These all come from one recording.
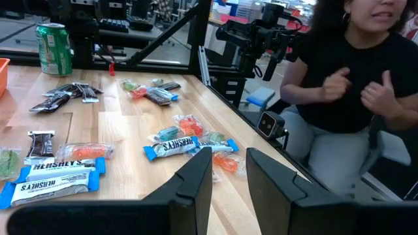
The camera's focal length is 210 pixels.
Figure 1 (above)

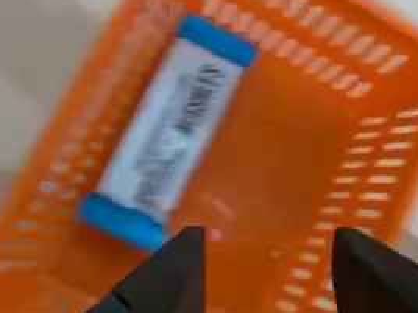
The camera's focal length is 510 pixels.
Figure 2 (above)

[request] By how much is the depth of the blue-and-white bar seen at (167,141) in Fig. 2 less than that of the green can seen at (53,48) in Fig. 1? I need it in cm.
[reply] 30.5 centimetres
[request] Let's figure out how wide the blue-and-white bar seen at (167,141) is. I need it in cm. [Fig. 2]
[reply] roughly 3.0 centimetres
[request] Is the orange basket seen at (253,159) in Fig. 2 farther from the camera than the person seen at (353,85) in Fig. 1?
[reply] nope
